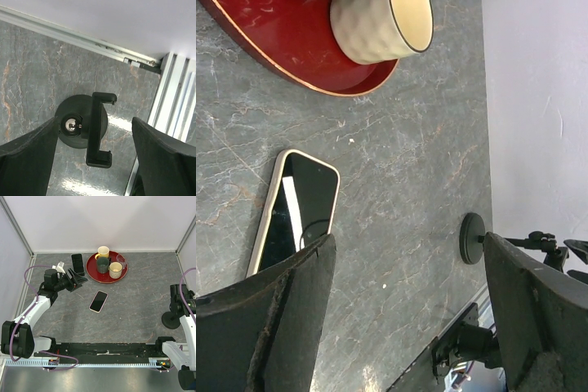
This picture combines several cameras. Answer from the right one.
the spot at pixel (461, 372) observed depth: 0.65m.
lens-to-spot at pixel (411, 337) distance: 0.51m.
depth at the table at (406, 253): 0.49m.
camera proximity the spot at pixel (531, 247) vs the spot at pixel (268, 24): The spot at pixel (268, 24).
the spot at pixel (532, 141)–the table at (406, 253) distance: 0.48m.
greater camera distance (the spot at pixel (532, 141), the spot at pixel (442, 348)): The spot at pixel (532, 141).
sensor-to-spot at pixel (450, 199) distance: 0.61m.
